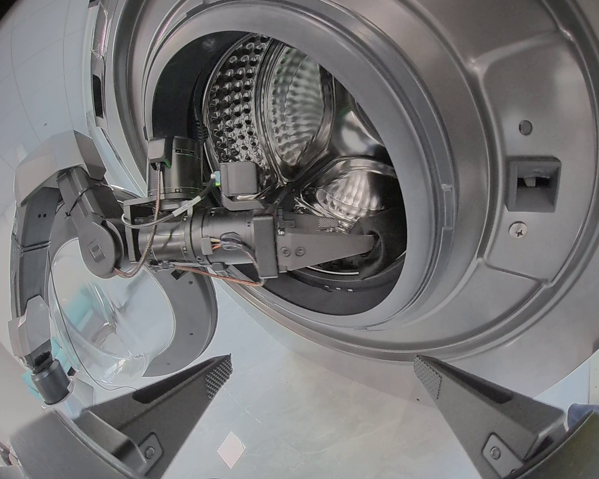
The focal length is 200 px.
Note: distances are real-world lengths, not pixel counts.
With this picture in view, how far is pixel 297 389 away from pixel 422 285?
0.520 metres

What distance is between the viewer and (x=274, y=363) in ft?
1.789

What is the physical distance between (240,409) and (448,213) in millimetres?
694

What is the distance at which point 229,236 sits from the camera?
0.523ft

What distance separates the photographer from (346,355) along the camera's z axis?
0.256 metres

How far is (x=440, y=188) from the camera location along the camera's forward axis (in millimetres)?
66

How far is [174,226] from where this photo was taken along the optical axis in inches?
6.30

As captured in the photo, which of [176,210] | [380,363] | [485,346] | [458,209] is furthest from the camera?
[380,363]

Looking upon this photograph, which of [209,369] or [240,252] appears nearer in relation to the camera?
[209,369]

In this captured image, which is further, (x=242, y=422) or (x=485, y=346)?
(x=242, y=422)

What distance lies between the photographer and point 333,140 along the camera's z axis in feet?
1.216

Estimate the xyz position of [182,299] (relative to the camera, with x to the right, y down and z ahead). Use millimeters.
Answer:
(-216, 104, 319)

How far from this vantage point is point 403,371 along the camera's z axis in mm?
191

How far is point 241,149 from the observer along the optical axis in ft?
1.473

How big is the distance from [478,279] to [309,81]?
0.425m

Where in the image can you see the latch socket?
[532, 184]

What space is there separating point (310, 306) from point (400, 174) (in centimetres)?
22.1

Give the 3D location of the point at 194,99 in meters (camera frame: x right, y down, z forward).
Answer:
(-0.122, -0.163, 0.187)
